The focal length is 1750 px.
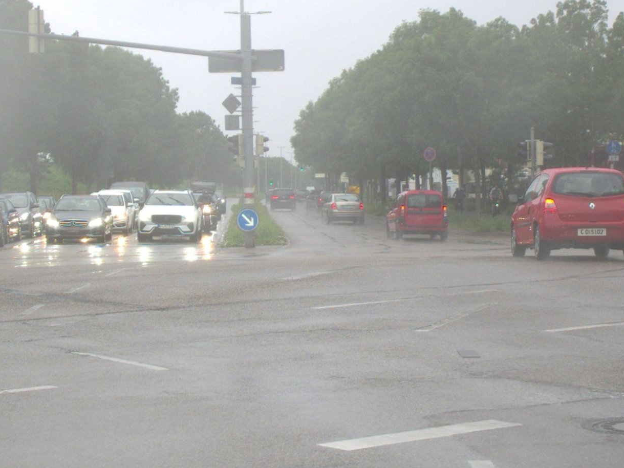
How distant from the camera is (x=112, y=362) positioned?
14.0m

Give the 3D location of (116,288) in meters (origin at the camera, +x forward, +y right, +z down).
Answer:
(21.08, -2.35, 0.65)

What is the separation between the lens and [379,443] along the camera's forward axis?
395 inches

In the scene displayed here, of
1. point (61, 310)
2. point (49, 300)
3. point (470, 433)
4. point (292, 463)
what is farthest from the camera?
point (49, 300)

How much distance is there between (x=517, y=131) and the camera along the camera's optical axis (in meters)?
70.2

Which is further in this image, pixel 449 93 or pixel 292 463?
pixel 449 93

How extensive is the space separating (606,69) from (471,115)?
704 cm

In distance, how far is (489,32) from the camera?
70490mm

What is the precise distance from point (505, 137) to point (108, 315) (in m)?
54.2

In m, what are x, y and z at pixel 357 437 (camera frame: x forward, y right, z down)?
(10.41, 0.27, 1.19)

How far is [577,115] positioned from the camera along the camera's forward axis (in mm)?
73966

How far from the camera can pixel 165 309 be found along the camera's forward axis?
18.4 m

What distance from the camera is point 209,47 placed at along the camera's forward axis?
47.1 metres

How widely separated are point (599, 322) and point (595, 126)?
58.3 m

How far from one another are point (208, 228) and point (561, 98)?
68.8 ft

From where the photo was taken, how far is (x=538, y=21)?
7710 centimetres

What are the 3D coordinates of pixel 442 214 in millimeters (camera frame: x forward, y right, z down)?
(55887, 4119, -610)

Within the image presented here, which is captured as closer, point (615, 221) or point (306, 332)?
point (306, 332)

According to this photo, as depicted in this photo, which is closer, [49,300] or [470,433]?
[470,433]

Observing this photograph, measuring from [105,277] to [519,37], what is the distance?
164 feet

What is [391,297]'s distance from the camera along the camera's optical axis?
1980cm

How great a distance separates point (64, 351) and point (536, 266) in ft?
37.2

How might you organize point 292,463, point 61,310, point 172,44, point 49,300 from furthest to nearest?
1. point 172,44
2. point 49,300
3. point 61,310
4. point 292,463
